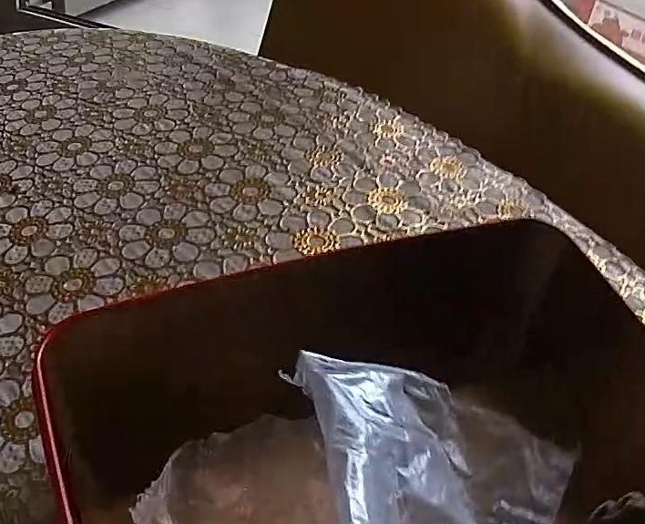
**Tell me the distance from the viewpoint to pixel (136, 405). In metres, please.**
0.198 m

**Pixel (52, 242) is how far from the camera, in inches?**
11.0 in

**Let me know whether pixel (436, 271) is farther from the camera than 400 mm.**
no

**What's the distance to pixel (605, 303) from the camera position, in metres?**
0.206 m

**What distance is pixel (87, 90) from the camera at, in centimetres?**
37.2 cm

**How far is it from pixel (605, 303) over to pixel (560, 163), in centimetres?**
38.4 cm

